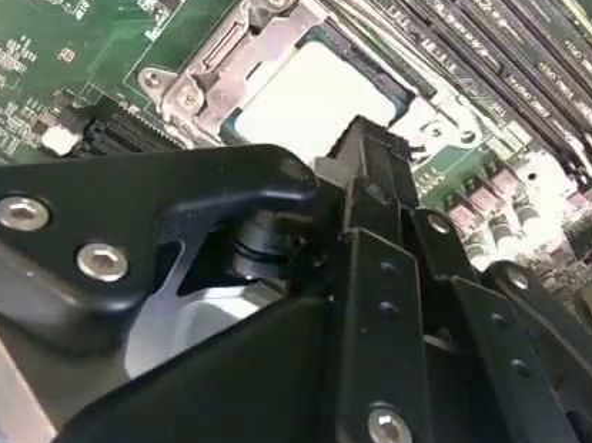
Q: is the spot at (24, 419) behind the spot at (298, 264) depth-wise
A: No
Q: the depth at the spot at (99, 0)?
A: 6.8 inches from the camera.
Q: I want to know how far the spot at (50, 428) is from the camera.
A: Somewhere near 2.6 inches.
